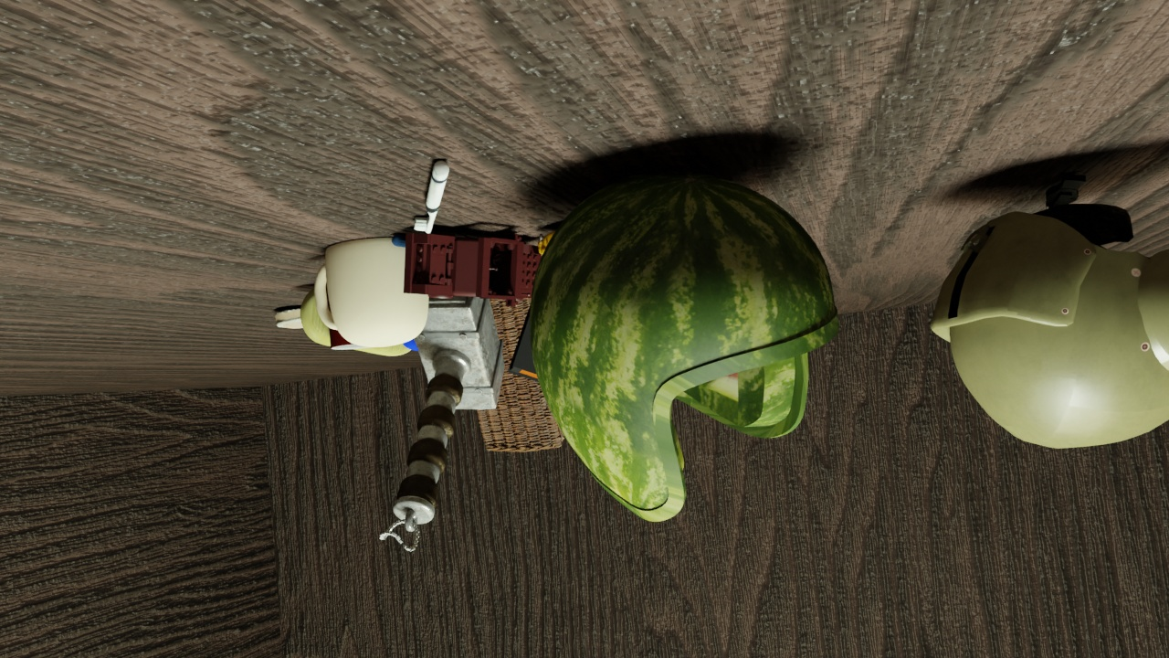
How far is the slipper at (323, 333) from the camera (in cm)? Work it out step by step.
Edge pixels: (304, 296), (404, 354)
Physical span across the line of sight ≈ 15.0 cm
Apparent span = √((404 - 304)² + (354 - 296)²) = 116 px
Focal length ≈ 840 px
Depth = focal length × physical span / apparent span = 840 × 15.0 / 116 = 108.6 cm
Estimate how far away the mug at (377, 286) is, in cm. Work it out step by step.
Edge pixels: (314, 296), (428, 296)
Physical span across the line of sight ≈ 11.3 cm
Apparent span = 428 - 314 = 114 px
Depth = focal length × physical span / apparent span = 840 × 11.3 / 114 = 83.3 cm
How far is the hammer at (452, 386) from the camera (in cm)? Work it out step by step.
Edge pixels: (462, 298), (412, 552)
Physical span across the line of sight ≈ 27.4 cm
Apparent span = √((462 - 412)² + (552 - 298)²) = 259 px
Depth = focal length × physical span / apparent span = 840 × 27.4 / 259 = 88.9 cm
